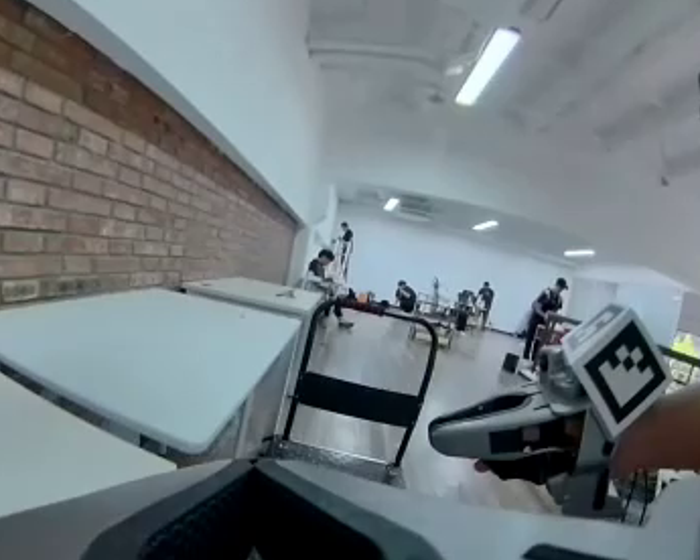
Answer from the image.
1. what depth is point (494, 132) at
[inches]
About 154.3 inches from the camera.
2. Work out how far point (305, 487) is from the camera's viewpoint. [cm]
Roughly 8.1 centimetres from the viewpoint.
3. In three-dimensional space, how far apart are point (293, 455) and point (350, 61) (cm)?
About 306.7 centimetres apart.
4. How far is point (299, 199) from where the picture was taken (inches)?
Close to 117.6 inches.
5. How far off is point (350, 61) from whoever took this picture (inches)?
101.3 inches or so.
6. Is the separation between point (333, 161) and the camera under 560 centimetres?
Yes
